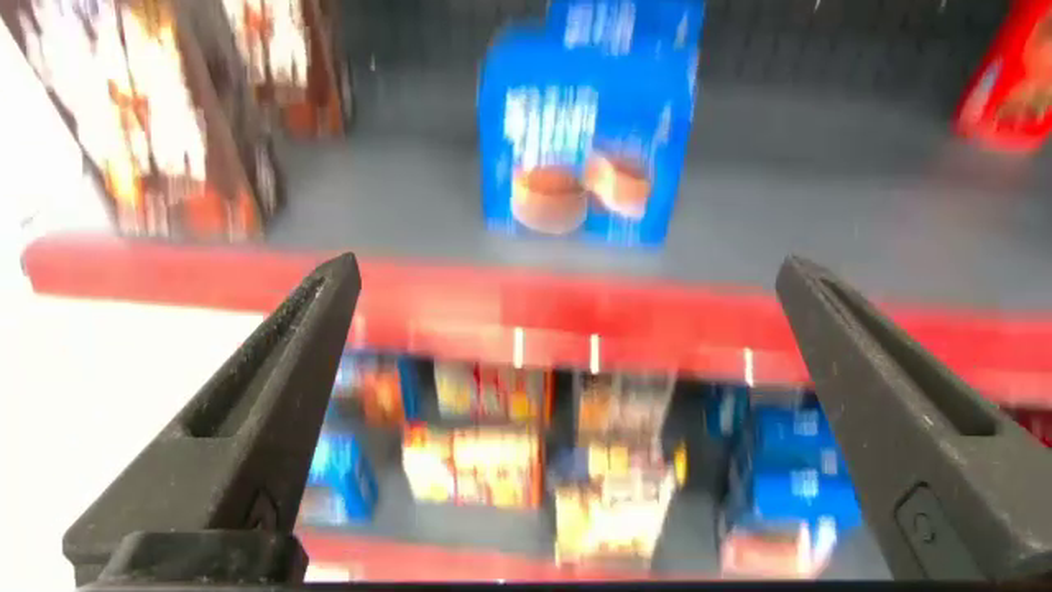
Q: Find the true width of the blue box at (585, 122). Use mm.
A: 107 mm.
Q: What's the depth to the blue box at (585, 122) in mm?
A: 273 mm.
